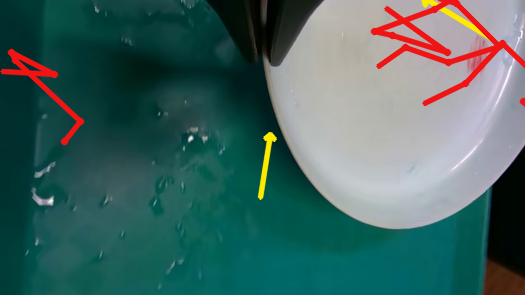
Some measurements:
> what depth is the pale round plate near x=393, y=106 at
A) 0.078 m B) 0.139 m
B) 0.139 m
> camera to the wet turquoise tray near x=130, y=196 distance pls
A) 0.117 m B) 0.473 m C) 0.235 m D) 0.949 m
A) 0.117 m
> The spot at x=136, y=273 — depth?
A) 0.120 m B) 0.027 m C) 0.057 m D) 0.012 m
A) 0.120 m
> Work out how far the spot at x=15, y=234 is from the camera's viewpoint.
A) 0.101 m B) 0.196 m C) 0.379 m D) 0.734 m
A) 0.101 m
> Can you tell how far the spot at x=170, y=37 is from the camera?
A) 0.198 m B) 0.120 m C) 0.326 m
B) 0.120 m
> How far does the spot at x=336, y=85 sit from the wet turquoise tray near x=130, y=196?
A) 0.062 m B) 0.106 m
B) 0.106 m
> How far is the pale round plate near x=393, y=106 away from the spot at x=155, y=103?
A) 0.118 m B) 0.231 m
A) 0.118 m
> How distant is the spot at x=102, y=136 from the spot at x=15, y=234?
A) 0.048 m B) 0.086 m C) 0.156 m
A) 0.048 m
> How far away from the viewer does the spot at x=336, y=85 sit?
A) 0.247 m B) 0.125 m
B) 0.125 m
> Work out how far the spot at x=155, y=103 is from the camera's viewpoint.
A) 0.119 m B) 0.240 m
A) 0.119 m
